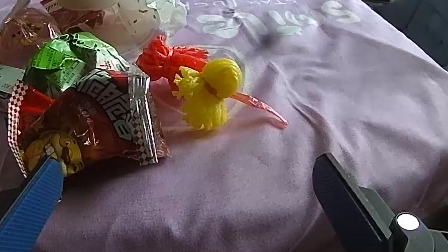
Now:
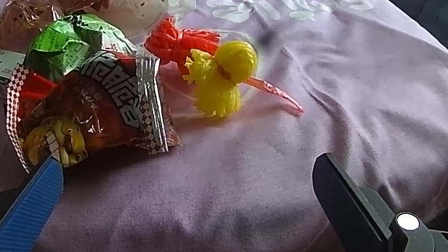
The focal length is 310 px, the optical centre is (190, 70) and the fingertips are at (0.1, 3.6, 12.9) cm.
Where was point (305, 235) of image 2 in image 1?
[287, 240]
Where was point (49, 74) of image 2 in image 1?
[47, 89]
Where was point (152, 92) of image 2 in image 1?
[143, 108]
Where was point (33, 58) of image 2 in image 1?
[32, 75]
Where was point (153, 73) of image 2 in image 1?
[144, 90]
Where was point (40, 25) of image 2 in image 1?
[38, 42]
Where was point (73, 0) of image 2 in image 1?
[68, 17]
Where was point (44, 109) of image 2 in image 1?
[43, 123]
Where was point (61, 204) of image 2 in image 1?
[59, 211]
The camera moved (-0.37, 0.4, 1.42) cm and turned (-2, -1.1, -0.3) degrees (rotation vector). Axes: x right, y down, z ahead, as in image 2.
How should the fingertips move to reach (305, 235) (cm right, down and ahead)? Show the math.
In image 1: (287, 240)
Lens distortion: too large to triangulate
Depth by eye ~ 14.6 cm
Right of the camera ~ 6.4 cm
Down from the camera ~ 9.2 cm
Offset = (right, down, depth) - fingertips = (6.4, 9.2, 14.6) - (0.1, 3.6, 12.9) = (6.3, 5.6, 1.7) cm
Between the fingers? no
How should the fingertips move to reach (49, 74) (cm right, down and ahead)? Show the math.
In image 1: (47, 89)
Lens distortion: too large to triangulate
Depth by eye ~ 18.7 cm
Right of the camera ~ -9.1 cm
Down from the camera ~ 0.2 cm
Offset = (right, down, depth) - fingertips = (-9.1, 0.2, 18.7) - (0.1, 3.6, 12.9) = (-9.2, -3.4, 5.8) cm
Between the fingers? no
